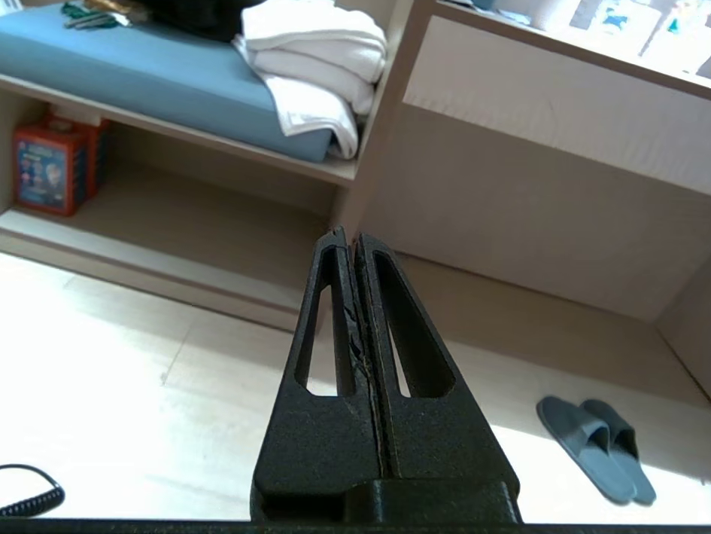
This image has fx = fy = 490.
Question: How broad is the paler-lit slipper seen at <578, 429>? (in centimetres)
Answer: Around 10.7cm.

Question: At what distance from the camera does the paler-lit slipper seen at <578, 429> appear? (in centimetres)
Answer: Around 110.2cm.

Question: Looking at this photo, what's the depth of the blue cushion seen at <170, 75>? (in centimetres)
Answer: Around 93.4cm.

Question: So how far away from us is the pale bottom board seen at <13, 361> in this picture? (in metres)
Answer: Around 0.921m.

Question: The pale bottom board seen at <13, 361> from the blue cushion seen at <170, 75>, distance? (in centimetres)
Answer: Around 62.5cm.

